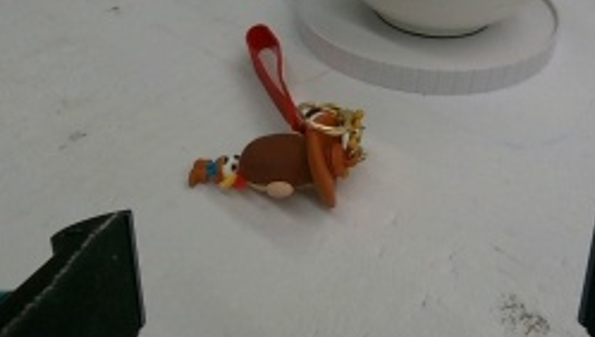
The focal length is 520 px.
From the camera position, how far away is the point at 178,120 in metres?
0.276

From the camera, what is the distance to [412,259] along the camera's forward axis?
205 mm

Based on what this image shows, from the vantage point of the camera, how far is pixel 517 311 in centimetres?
18.5

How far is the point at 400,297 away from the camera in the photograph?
19.1 centimetres

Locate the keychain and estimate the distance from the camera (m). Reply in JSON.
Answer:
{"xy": [283, 154], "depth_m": 0.222}

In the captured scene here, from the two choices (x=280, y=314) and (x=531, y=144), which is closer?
(x=280, y=314)

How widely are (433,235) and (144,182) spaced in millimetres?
131

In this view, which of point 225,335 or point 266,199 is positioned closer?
point 225,335

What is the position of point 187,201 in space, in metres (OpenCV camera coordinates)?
(-0.049, 0.015, 0.230)

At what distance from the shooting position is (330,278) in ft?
0.649

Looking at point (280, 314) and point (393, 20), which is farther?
point (393, 20)

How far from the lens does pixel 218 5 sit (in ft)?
1.241

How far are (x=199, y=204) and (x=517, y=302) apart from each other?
136 millimetres

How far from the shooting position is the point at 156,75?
1.016 feet

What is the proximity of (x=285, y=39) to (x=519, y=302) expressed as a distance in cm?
22.0

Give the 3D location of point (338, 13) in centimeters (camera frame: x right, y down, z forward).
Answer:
(2.6, -9.6, 33.4)

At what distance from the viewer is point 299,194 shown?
23.3cm

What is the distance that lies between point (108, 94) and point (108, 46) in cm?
5.5
